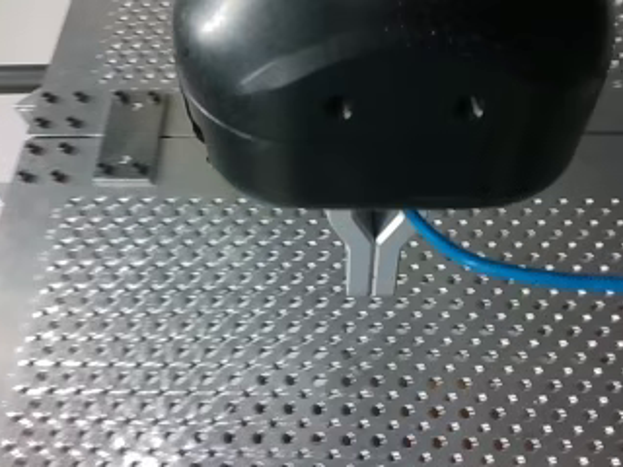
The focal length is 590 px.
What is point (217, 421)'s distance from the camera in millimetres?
404

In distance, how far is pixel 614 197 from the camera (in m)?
0.468

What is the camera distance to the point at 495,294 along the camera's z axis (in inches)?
17.25

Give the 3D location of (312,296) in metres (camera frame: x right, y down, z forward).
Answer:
(0.001, 0.048, 0.444)

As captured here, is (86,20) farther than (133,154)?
Yes

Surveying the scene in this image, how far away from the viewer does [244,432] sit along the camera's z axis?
39.8 centimetres

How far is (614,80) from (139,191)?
429 mm

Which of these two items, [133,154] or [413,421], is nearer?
[413,421]

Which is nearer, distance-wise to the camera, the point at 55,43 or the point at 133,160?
the point at 133,160

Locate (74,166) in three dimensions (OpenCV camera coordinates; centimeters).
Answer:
(-20.6, -5.8, 52.5)

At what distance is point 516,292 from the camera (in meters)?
0.433

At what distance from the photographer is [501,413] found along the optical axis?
396 millimetres

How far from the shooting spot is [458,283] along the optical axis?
0.444 m

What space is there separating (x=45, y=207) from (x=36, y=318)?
0.332 feet

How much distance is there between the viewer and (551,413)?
1.282 feet

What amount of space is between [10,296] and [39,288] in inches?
0.89

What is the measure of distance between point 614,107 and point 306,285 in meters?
0.312

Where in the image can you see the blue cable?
(569,281)
